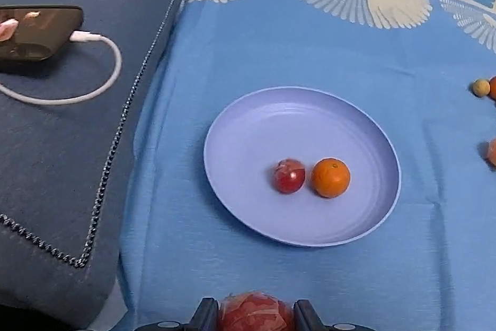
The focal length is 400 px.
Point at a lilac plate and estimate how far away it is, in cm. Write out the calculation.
Pixel: (271, 125)
Opposite edges: (213, 122), (391, 211)
Apparent size = √((391 - 213)² + (211 - 122)²) = 199 px
Actual size ≈ 20.2 cm
Distance from the camera = focal length · actual size / apparent size = 400 · 20.2 / 199 = 40.6 cm
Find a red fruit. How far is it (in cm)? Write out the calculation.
Pixel: (289, 175)
Opposite edges: (289, 158), (289, 193)
Apparent size = 193 - 158 = 35 px
Actual size ≈ 3.3 cm
Distance from the camera = focal length · actual size / apparent size = 400 · 3.3 / 35 = 37.7 cm
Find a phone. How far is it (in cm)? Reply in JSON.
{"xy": [0, 38], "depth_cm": 23.9}
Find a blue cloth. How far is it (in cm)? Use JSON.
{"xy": [471, 261], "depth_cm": 36.6}
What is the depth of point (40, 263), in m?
0.231
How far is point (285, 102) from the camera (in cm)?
43.8
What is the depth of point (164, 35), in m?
0.486
